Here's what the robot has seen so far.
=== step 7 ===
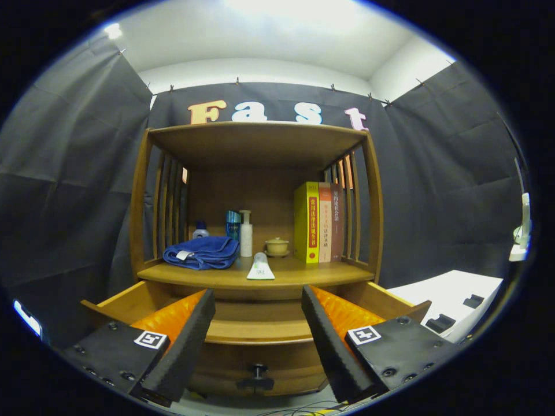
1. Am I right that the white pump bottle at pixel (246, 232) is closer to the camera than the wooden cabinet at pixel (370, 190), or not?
no
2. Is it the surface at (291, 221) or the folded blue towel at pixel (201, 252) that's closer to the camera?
The folded blue towel at pixel (201, 252) sits closer.
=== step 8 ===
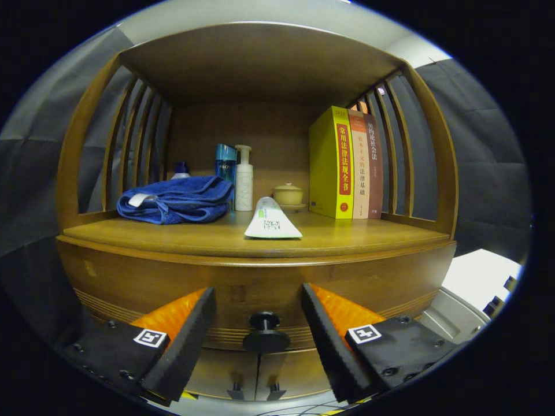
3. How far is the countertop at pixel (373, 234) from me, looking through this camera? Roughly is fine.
The camera is 220 millimetres from the countertop at pixel (373, 234).
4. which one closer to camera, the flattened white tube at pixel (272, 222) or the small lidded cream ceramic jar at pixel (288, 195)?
The flattened white tube, I think.
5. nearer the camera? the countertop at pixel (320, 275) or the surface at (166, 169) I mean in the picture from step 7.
The countertop at pixel (320, 275) is the nearer one.
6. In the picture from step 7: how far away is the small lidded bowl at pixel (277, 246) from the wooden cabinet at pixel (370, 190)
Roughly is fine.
Best guess: 352 millimetres.
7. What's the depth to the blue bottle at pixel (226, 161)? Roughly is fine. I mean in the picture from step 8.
Close to 414 millimetres.
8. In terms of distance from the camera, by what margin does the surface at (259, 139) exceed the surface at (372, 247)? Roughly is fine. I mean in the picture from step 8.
by 323 millimetres
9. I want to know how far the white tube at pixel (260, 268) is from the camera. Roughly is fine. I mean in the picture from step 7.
Maybe 417 millimetres.
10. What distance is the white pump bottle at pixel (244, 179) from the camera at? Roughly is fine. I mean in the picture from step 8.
Its depth is about 445 millimetres.
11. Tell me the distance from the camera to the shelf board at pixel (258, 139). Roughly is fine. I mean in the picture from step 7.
Around 467 millimetres.
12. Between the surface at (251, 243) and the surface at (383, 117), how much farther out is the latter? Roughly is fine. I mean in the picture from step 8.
by 162 millimetres
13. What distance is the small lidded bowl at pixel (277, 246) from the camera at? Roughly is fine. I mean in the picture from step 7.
The small lidded bowl at pixel (277, 246) sits about 605 millimetres away.
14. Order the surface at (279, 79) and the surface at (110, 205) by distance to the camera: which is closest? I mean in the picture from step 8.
That's the surface at (110, 205).
